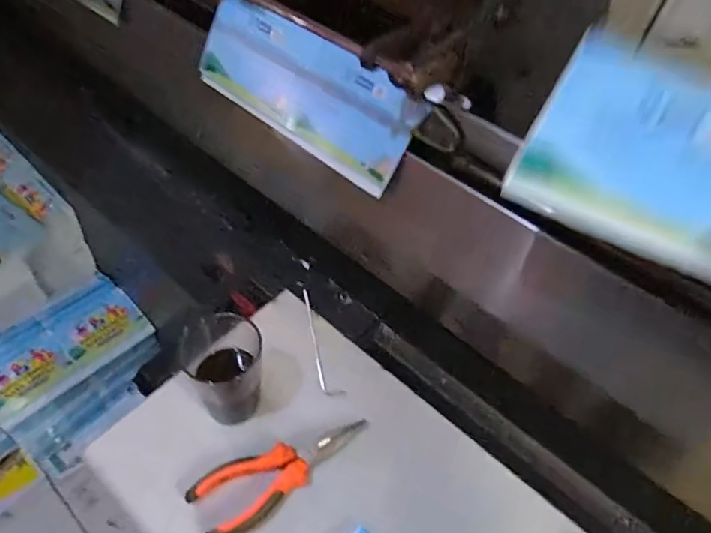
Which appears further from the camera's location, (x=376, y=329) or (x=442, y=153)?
(x=376, y=329)

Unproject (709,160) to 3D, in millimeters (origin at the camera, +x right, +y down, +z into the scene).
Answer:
(223, -66, 321)

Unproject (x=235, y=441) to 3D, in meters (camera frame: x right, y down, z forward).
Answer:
(-0.108, 0.157, 0.459)

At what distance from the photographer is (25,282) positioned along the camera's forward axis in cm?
100.9

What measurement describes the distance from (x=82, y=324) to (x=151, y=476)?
28.98 inches

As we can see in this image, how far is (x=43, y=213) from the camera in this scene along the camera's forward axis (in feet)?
3.302

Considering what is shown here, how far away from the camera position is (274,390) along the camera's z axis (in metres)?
0.493

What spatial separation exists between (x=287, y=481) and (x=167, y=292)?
74.6 cm

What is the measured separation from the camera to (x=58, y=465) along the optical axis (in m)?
1.064

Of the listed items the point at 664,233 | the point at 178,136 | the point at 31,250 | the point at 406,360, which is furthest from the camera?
the point at 31,250

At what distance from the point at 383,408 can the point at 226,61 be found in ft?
1.497

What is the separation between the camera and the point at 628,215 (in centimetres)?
32.4

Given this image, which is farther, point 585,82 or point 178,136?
point 178,136

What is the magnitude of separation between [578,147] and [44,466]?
1165mm

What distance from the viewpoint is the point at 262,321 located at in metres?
0.539

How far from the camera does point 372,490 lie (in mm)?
436

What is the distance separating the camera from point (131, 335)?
1.074m

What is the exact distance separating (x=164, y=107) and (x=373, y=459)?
646 mm

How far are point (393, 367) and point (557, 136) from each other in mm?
437

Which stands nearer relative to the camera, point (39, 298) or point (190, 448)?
point (190, 448)

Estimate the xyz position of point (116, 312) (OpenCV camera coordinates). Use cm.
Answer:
(-48.6, 9.3, 103.8)

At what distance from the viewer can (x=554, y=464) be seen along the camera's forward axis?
23.16 inches

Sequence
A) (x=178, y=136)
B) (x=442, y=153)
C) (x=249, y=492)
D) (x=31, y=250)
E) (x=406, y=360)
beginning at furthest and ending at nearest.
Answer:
(x=31, y=250) → (x=178, y=136) → (x=406, y=360) → (x=442, y=153) → (x=249, y=492)
